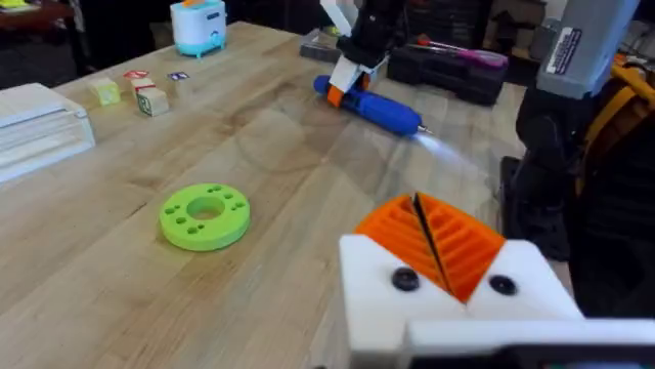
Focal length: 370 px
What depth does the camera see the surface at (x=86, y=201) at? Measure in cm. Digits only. 40.1
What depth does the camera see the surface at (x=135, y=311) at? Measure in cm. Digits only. 30.6
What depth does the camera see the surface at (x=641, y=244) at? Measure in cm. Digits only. 131.1
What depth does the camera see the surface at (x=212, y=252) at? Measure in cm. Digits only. 36.4
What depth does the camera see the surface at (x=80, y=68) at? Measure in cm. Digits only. 248.5
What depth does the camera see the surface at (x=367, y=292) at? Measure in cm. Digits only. 10.9
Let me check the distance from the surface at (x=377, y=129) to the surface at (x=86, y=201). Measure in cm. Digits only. 41.6
